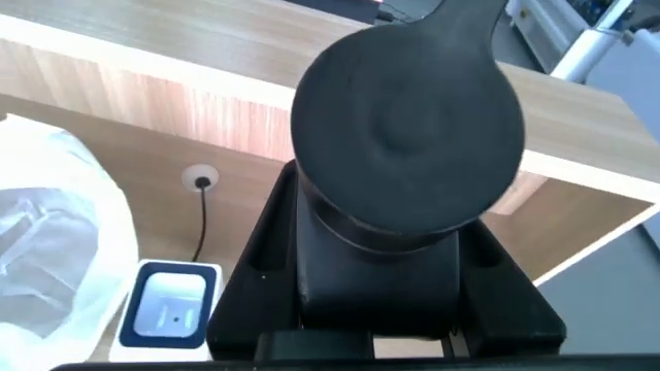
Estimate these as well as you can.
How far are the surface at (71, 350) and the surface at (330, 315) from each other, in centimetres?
32.7
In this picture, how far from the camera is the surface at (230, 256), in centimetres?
45.3
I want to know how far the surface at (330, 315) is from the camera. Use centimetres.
7.4
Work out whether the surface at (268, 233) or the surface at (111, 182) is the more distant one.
surface at (111, 182)
